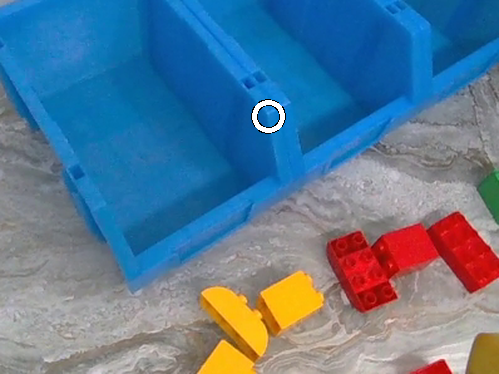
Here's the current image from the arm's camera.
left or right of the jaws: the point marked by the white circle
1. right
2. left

1. right

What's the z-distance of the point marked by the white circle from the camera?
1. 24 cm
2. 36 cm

2. 36 cm

